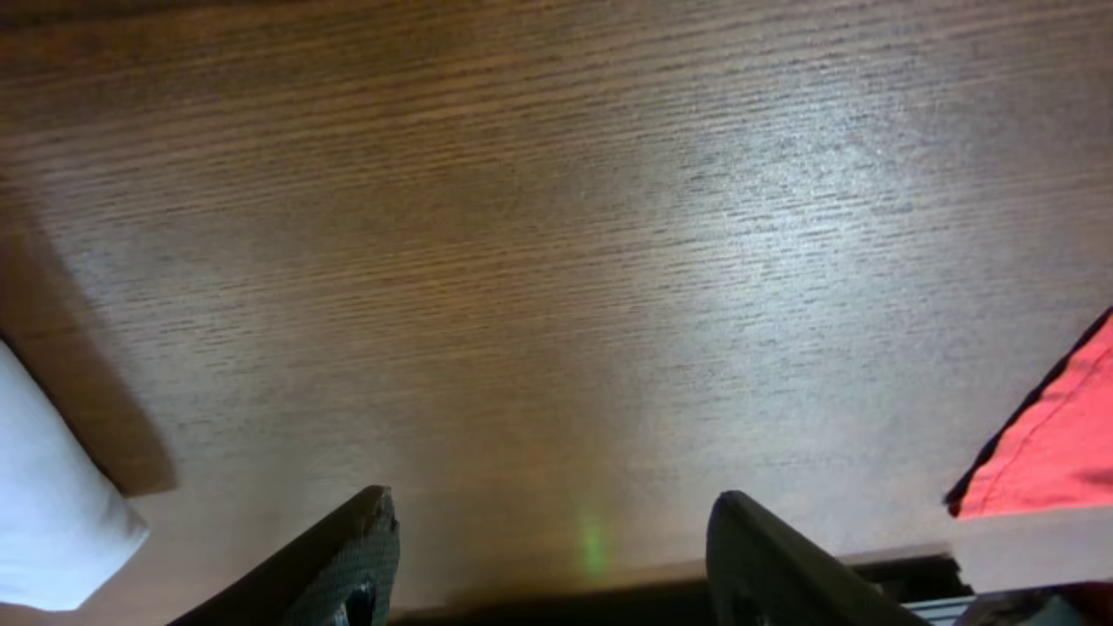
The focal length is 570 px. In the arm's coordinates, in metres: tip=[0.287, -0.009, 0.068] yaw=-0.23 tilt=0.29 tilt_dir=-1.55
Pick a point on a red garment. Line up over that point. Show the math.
Red garment: at (1046, 472)
Spot straight below the gripper: (532, 252)
Offset right in the image ≈ 0.222 m
Offset up in the image ≈ -0.124 m
Image right, in the arm's axes = (cos(yaw), sin(yaw)) = (cos(-0.23), sin(-0.23)) = (0.974, -0.228)
Image up, in the arm's axes = (-sin(yaw), cos(yaw)) = (0.228, 0.974)
Move = offset right · image right + offset up · image up = 0.222 · (0.974, -0.228) + (-0.124) · (0.228, 0.974) = (0.188, -0.171) m
Goal = tip + move = (0.287, -0.009) + (0.188, -0.171) = (0.475, -0.180) m
Length of the move = √(0.188² + (-0.171)²) = 0.254 m
Lined up already (within 0.02 m)? 0.254 ≥ 0.02, so no
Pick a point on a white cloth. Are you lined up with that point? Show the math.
White cloth: at (72, 527)
Spot straight below the gripper: (532, 252)
Offset right in the image ≈ -0.164 m
Offset up in the image ≈ -0.099 m
Image right, in the arm's axes = (cos(yaw), sin(yaw)) = (cos(-0.23), sin(-0.23)) = (0.974, -0.228)
Image up, in the arm's axes = (-sin(yaw), cos(yaw)) = (0.228, 0.974)
Move = offset right · image right + offset up · image up = -0.164 · (0.974, -0.228) + (-0.099) · (0.228, 0.974) = (-0.182, -0.059) m
Goal = tip + move = (0.287, -0.009) + (-0.182, -0.059) = (0.105, -0.068) m
Length of the move = √((-0.182)² + (-0.059)²) = 0.191 m
Lined up (within 0.02 m)? 0.191 ≥ 0.02, so no
